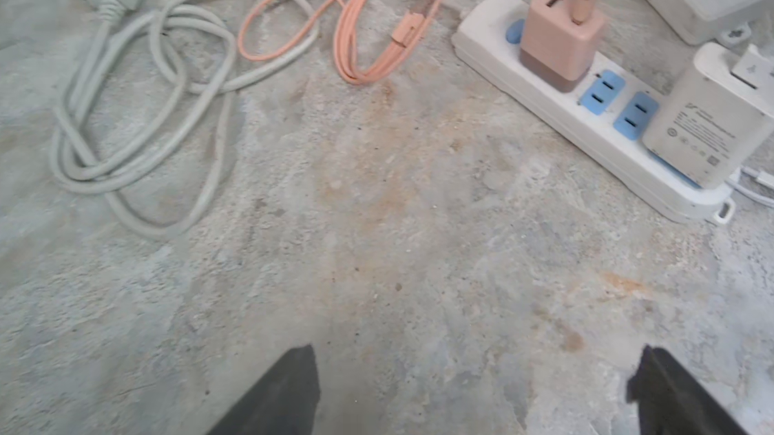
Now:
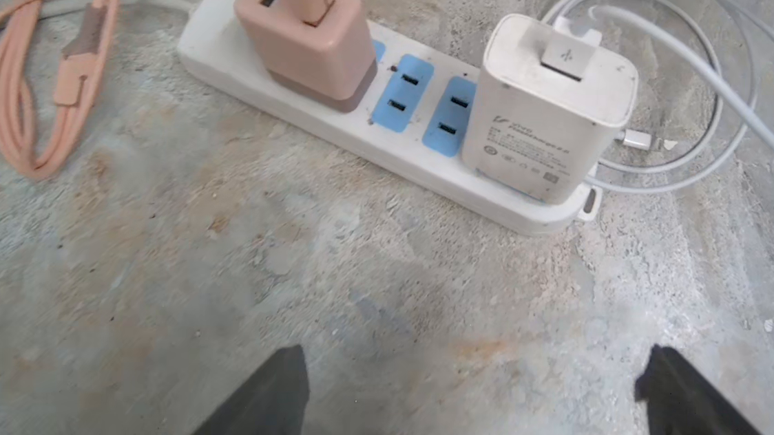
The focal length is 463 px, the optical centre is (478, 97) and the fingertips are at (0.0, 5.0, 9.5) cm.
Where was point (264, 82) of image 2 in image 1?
[512, 61]
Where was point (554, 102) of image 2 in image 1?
[738, 95]
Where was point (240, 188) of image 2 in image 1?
[472, 128]
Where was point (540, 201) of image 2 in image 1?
[695, 184]
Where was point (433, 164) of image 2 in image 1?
[618, 142]
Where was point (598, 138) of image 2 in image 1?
[762, 128]
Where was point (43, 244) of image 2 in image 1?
[350, 124]
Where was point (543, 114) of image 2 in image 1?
[726, 104]
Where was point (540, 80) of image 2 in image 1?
[729, 81]
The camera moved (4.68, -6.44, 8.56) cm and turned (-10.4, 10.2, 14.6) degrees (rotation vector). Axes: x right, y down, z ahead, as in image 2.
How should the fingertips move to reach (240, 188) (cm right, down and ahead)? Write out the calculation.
Match in image 1: (472, 128)
Lens distortion: small
Without the rotation = (472, 128) rotated by (10.4, -10.2, -14.6) degrees = (386, 55)
Disparity in x = 386 - 240 = 146 px
Pixels from centre = 386 - 478 = -92 px
Depth = (focal length · move right - pixels from centre · move ahead) / disparity = (463 · 4.68 - (-92) · 8.56) / 146 = (2166.84 - (-787.52)) / 146 = 2954.36 / 146 = 20.2 cm
Right of the camera ≈ -10.3 cm
Down from the camera ≈ 3.7 cm
Offset = (right, down, depth) - fingertips = (-10.3, 3.7, 20.2) - (0.0, 5.0, 9.5) = (-10.3, -1.3, 10.7) cm
Would closing now pinch that exact spot? no
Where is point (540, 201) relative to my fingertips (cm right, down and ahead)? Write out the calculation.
Match in image 1: (695, 184)
Lens distortion: small
Without the rotation = (695, 184) rotated by (10.4, -10.2, -14.6) degrees = (604, 54)
Disparity in y = 54 - 201 = -147 px
Pixels from centre = 54 - 97 = -43 px
Depth = (focal length · move down - pixels from centre · move ahead) / disparity = (463 · (-6.44) - (-43) · 8.56) / (-147) = (-2981.72 - (-368.08)) / (-147) = -2613.64 / (-147) = 17.8 cm
Right of the camera ≈ 2.4 cm
Down from the camera ≈ 3.7 cm
Offset = (right, down, depth) - fingertips = (2.4, 3.7, 17.8) - (0.0, 5.0, 9.5) = (2.4, -1.3, 8.3) cm
Would closing now pinch that exact spot? no
